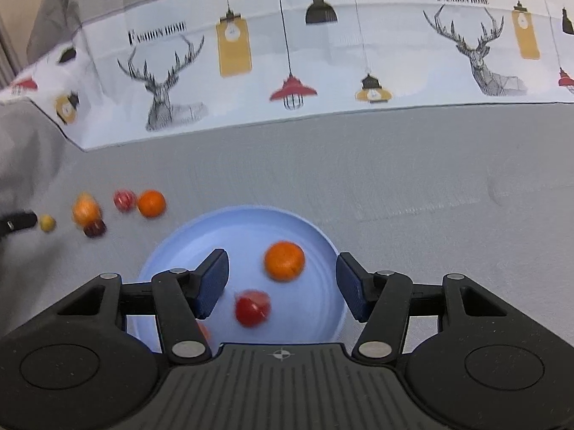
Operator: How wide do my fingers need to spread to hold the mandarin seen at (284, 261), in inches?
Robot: 1.5 inches
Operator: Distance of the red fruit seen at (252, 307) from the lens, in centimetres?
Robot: 25.3 centimetres
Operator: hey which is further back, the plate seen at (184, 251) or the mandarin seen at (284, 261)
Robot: the plate
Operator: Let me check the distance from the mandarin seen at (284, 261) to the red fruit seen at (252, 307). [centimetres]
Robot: 5.1 centimetres
